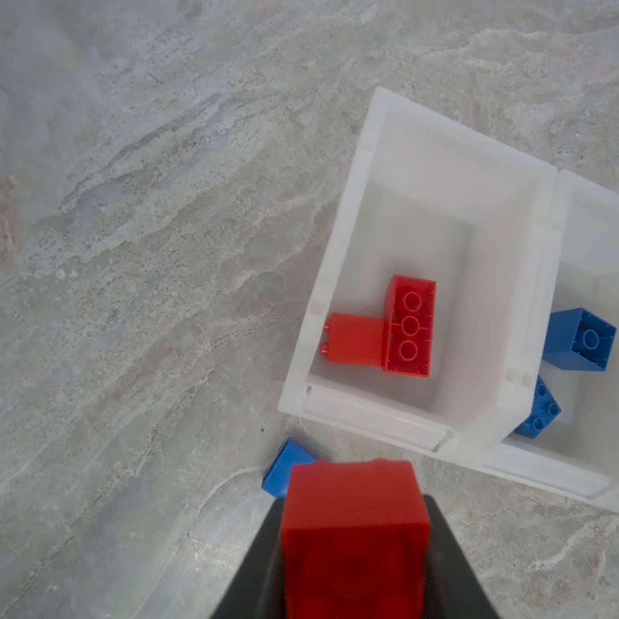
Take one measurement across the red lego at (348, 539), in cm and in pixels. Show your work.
True size ≈ 3.0 cm
Opposite edges: (281, 539), (429, 539)
Size in the image = 429 - 281 = 148 px
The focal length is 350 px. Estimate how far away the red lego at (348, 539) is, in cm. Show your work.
Depth = focal length * true size / size in the image = 350 * 3.0 / 148 = 7.1 cm
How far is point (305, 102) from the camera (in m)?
0.265
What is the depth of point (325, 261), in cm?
17.7
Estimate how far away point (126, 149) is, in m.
0.234
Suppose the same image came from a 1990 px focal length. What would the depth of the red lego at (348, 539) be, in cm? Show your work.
Depth = focal length * true size / size in the image = 1990 * 3.0 / 148 = 40.3 cm
